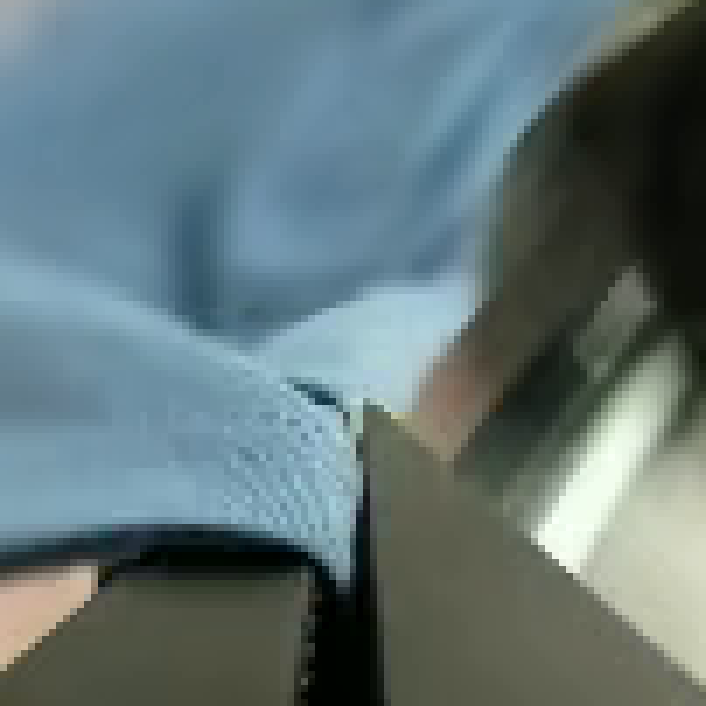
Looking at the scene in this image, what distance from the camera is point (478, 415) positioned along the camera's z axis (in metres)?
1.088

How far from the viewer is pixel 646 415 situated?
1.267 meters

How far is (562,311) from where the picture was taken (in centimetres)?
125.0

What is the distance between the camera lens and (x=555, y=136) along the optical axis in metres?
1.869
